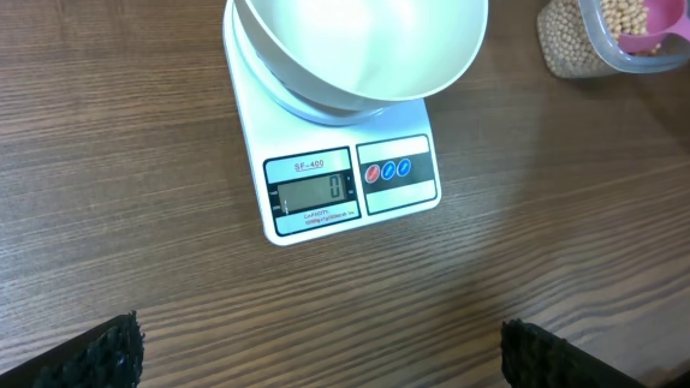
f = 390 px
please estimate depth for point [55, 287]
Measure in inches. 9
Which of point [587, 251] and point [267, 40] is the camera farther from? point [587, 251]
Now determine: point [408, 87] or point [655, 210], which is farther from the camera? point [655, 210]
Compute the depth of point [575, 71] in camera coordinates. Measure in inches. 16
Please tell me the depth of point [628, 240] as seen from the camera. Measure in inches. 17
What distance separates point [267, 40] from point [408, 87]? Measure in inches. 4
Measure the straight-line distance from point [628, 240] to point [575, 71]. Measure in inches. 8
